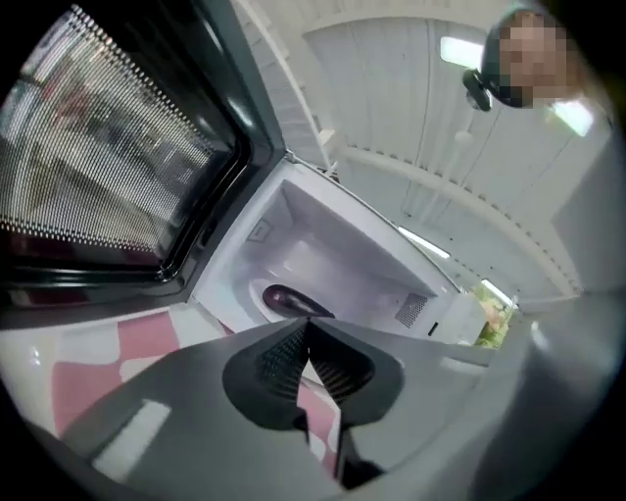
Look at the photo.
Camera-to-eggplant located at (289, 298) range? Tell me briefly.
About 20.9 centimetres from the camera.
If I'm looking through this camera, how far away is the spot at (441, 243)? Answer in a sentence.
Its depth is about 282.4 centimetres.
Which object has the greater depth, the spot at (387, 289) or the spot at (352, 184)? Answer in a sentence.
The spot at (352, 184) is further away.
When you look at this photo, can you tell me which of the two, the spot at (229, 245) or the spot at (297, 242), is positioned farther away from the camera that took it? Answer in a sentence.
That's the spot at (297, 242).
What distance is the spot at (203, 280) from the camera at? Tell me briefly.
Somewhere near 16.0 centimetres.
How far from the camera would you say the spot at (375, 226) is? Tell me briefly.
17.6 centimetres from the camera.
